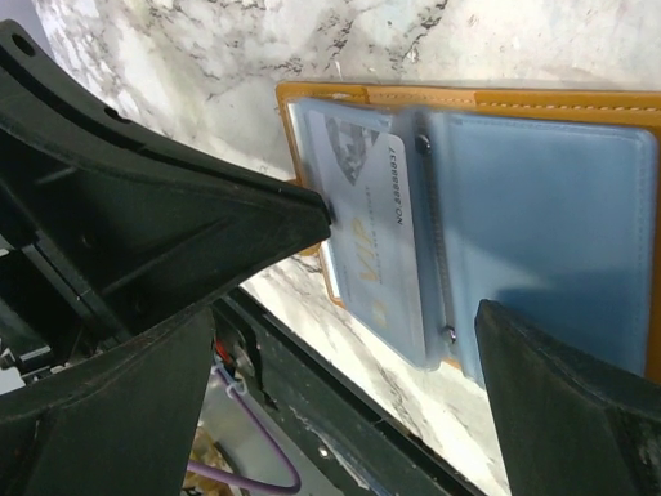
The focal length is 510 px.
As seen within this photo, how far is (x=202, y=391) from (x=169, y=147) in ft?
0.283

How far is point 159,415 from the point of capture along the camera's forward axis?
10.8cm

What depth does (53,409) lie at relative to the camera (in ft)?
0.254

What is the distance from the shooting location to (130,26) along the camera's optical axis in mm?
316

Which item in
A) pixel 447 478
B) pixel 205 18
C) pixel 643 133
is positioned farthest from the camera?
pixel 447 478

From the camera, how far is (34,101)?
14.8cm

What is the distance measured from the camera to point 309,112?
18.1 centimetres

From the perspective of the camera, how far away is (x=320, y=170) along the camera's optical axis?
0.622ft

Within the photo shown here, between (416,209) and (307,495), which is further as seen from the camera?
(307,495)

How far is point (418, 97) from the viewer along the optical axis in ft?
0.470

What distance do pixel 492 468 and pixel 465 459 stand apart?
0.68 inches

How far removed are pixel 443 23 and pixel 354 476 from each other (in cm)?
30.1

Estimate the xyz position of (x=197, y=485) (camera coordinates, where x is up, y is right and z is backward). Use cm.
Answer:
(-104.4, -58.2, -226.0)

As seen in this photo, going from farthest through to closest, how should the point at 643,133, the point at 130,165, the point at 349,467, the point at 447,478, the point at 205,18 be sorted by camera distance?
the point at 349,467 → the point at 447,478 → the point at 205,18 → the point at 130,165 → the point at 643,133

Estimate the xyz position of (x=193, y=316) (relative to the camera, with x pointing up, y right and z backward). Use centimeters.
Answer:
(-1.8, -3.5, -13.3)

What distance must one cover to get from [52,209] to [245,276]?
2.56 inches

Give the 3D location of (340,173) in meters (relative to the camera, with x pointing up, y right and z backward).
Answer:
(0.026, 0.004, -0.177)

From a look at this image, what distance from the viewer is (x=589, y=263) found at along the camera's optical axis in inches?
4.46

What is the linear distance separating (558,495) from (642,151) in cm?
6.6

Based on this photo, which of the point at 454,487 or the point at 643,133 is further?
the point at 454,487

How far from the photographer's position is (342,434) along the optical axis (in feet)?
1.110

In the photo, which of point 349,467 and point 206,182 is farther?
point 349,467
